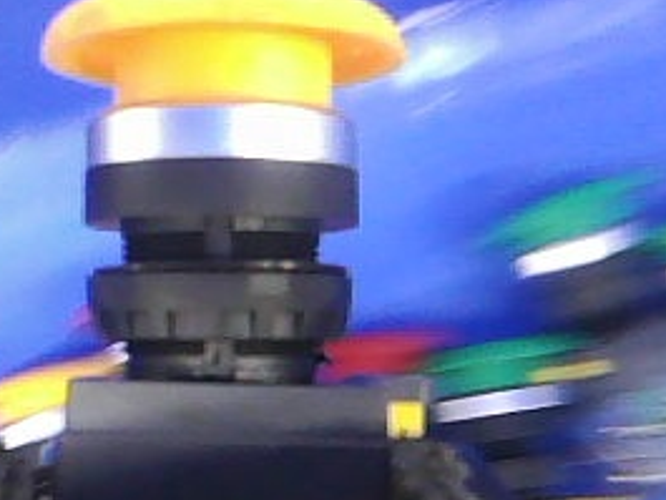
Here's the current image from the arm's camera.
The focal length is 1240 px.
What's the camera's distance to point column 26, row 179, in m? 0.328 meters
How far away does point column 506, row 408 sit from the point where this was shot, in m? 0.300 meters
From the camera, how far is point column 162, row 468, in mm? 113 millimeters
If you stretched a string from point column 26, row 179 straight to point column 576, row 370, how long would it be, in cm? 15.0 centimeters
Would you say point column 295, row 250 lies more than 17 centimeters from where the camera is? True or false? false
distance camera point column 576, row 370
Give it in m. 0.307 meters
